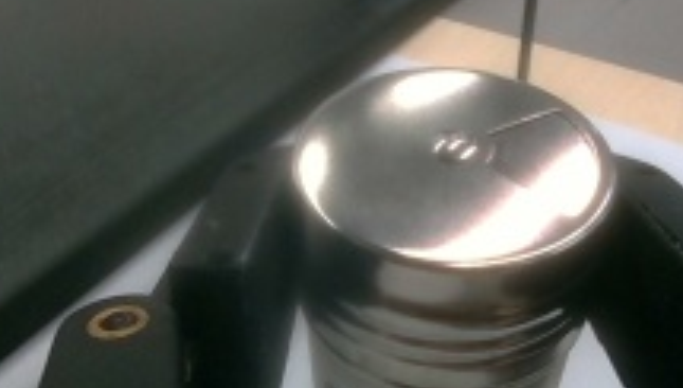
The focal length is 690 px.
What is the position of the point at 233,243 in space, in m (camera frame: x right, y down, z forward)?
(-0.011, 0.005, 0.073)

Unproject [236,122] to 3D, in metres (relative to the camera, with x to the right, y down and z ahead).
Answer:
(-0.026, -0.018, 0.175)

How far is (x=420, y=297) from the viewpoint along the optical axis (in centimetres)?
6.7

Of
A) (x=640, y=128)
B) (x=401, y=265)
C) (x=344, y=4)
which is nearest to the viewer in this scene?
(x=401, y=265)

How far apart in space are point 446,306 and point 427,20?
185mm

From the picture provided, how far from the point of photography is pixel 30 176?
0.523 feet

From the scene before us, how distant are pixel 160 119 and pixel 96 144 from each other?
0.017 m

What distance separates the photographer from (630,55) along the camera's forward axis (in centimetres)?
185.0

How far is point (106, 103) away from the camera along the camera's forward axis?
181 mm

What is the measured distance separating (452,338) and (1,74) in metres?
0.170

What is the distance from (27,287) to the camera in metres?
0.137

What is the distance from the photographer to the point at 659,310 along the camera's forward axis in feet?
0.251

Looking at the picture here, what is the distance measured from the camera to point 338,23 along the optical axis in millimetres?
214

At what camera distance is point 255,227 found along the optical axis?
76 mm

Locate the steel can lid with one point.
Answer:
(449,166)

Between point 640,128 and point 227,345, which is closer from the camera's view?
point 227,345

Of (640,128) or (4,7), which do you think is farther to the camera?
(640,128)
